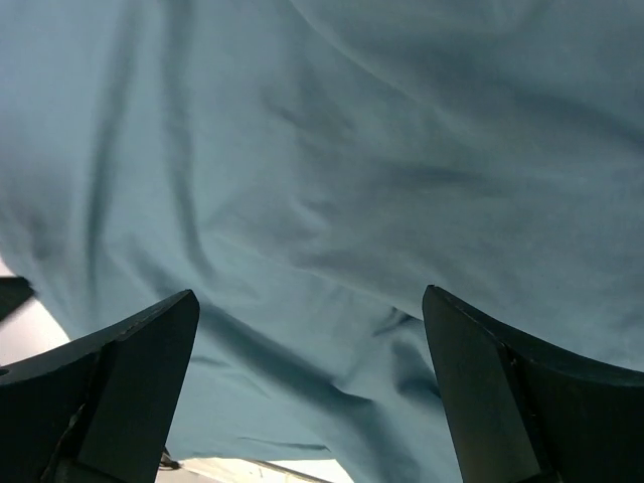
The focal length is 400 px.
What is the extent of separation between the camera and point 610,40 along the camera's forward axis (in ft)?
0.47

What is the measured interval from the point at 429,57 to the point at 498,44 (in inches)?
1.10

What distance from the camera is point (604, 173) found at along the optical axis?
0.551ft

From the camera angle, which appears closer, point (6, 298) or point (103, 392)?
point (103, 392)

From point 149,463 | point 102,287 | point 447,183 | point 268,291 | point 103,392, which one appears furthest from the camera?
point 102,287

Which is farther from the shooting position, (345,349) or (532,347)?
(345,349)

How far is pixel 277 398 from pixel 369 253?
19.2cm

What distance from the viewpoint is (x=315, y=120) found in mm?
208

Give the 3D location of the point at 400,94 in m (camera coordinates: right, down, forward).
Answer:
(0.036, -0.070, 0.184)

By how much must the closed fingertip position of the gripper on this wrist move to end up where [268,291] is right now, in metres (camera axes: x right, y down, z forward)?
(-0.036, 0.016, 0.146)

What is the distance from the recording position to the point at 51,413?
2.73 inches

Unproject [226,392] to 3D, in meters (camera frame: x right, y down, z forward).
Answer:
(-0.101, 0.155, 0.413)

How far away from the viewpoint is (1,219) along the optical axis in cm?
41.5

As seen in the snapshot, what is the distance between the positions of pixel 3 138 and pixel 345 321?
326 millimetres

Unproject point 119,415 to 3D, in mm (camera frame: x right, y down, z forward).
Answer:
(-48, 40, 92)

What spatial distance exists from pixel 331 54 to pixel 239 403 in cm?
35.3

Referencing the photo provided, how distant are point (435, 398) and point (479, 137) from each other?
18.4 centimetres

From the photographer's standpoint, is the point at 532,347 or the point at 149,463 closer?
the point at 532,347

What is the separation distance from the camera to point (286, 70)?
20.1 centimetres

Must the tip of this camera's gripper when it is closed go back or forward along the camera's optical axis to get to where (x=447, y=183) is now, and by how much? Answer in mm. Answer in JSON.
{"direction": "forward", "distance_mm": 49}

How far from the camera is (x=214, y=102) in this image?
226 millimetres

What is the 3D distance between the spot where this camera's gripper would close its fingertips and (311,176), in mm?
97

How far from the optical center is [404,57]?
17.6 cm

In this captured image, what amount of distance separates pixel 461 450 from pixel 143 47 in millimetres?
250

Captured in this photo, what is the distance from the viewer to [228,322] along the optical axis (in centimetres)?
33.6

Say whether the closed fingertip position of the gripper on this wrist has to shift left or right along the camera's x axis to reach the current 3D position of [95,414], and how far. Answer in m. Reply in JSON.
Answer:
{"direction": "left", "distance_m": 0.042}

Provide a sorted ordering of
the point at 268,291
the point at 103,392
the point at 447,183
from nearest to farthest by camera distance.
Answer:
the point at 103,392
the point at 447,183
the point at 268,291
